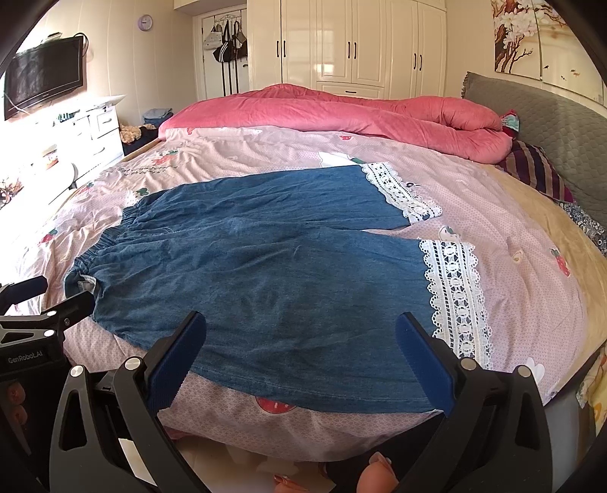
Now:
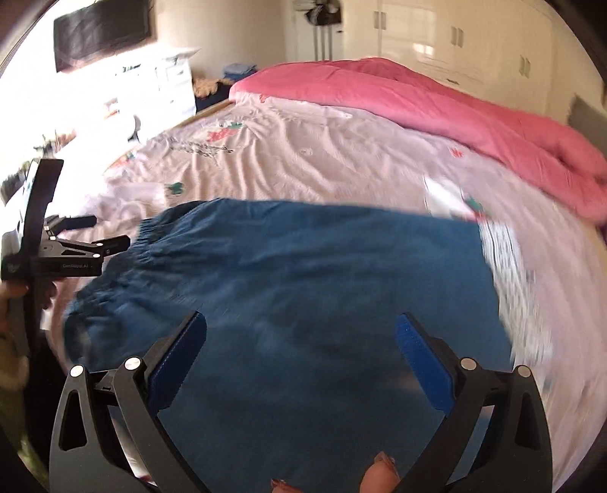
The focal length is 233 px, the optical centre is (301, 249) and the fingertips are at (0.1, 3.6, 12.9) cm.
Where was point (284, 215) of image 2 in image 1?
[227, 184]
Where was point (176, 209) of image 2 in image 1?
[150, 196]
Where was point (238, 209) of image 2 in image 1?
[197, 187]
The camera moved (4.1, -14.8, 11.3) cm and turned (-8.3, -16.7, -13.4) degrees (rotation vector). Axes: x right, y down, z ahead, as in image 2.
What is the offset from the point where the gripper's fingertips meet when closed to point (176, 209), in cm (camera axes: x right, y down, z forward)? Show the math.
Same point in image 1: (150, 196)
Lens distortion: too large to triangulate
Depth by eye ≈ 28.7 cm
Right of the camera ≈ -17.3 cm
Down from the camera ≈ -5.6 cm
From the fingertips = (right, down, depth) - fingertips = (-17.3, -5.6, 28.7) - (0.1, 3.6, 12.9) = (-17.4, -9.2, 15.8) cm
Would the fingertips close on that exact spot? no
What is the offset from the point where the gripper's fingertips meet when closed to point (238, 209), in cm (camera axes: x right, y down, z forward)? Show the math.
Same point in image 1: (197, 187)
Lens distortion: too large to triangulate
Depth by eye ≈ 28.2 cm
Right of the camera ≈ -7.8 cm
Down from the camera ≈ -5.0 cm
From the fingertips = (right, down, depth) - fingertips = (-7.8, -5.0, 28.2) - (0.1, 3.6, 12.9) = (-7.9, -8.6, 15.3) cm
Would the fingertips close on that exact spot? no
